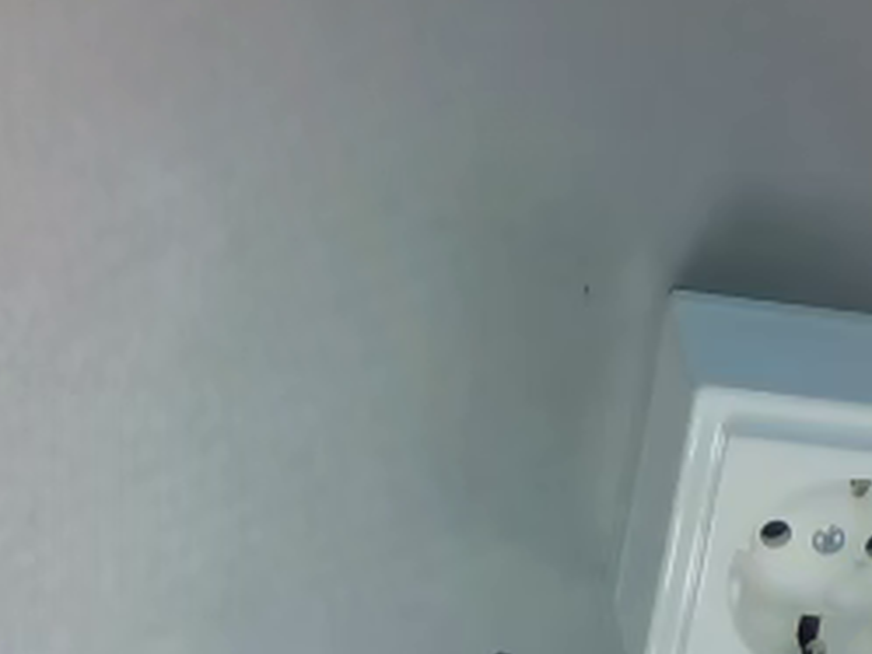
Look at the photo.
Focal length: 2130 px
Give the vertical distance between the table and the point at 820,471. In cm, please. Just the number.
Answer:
4.8
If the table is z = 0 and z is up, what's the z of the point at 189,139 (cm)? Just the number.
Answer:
0.0
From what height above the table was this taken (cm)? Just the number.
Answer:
36.9
